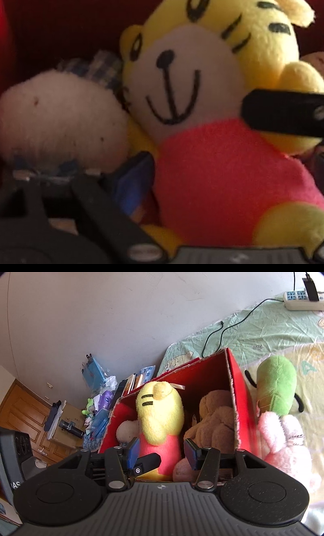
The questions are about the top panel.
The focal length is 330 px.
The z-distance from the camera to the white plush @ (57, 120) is 15.0 cm.
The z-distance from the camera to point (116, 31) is 22.4 cm.
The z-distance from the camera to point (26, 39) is 21.9 cm.
